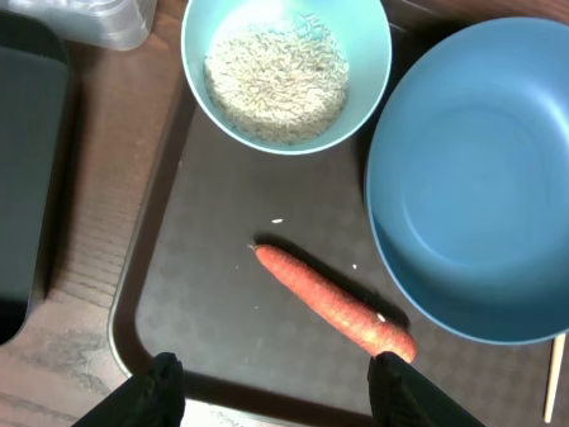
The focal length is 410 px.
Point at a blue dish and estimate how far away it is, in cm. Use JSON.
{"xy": [516, 170], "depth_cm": 29.9}
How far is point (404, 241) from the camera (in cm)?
29.0
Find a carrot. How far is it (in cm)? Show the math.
Location: (373, 333)
Opposite edges: (256, 255), (413, 358)
Size in the image = sqrt((413 - 256)^2 + (358 - 255)^2) = 188 px
Physical size ≈ 12.5 cm
Depth = focal length * physical size / size in the image = 410 * 12.5 / 188 = 27.3 cm
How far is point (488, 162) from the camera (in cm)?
29.6
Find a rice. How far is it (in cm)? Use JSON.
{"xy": [276, 67], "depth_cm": 26.1}
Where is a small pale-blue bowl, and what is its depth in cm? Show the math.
Location: (355, 20)
Opposite edges: (186, 77), (388, 77)
Size in the image = 388 - 186 = 202 px
Physical size ≈ 11.5 cm
Depth = focal length * physical size / size in the image = 410 * 11.5 / 202 = 23.3 cm
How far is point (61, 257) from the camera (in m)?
0.270
